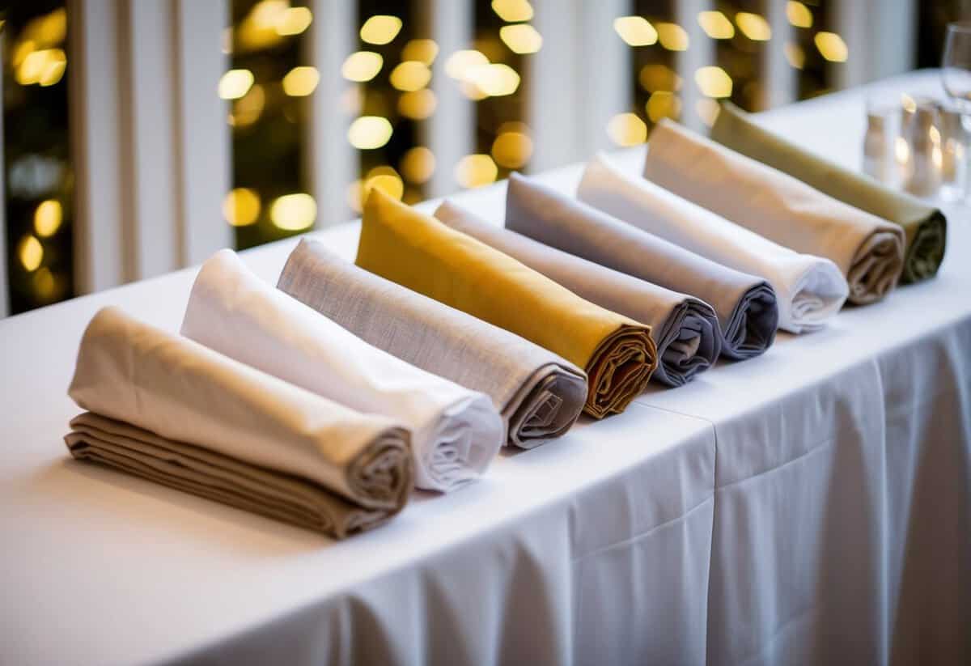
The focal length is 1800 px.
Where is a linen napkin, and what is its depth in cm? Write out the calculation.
Pixel: (231, 430)
Opposite edges: (74, 375), (406, 497)
Size in the image = sqrt((406 - 74)**2 + (497 - 375)**2) = 354 px
Actual size ~ 19.7 cm
Distance from the camera = focal length * actual size / size in the image = 1800 * 19.7 / 354 = 100.2 cm
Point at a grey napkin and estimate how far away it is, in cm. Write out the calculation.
Pixel: (443, 341)
Opposite edges: (286, 262), (578, 413)
Size in the image = sqrt((578 - 286)**2 + (413 - 262)**2) = 329 px
Actual size ~ 20.0 cm
Distance from the camera = focal length * actual size / size in the image = 1800 * 20.0 / 329 = 109.4 cm
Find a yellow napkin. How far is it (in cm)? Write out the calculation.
Pixel: (508, 297)
Opposite edges: (365, 218), (647, 379)
Size in the image = sqrt((647 - 365)**2 + (379 - 218)**2) = 325 px
Actual size ~ 20.8 cm
Distance from the camera = focal length * actual size / size in the image = 1800 * 20.8 / 325 = 115.2 cm
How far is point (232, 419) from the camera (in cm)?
99.6
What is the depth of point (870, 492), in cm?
121.2
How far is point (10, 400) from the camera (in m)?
1.165
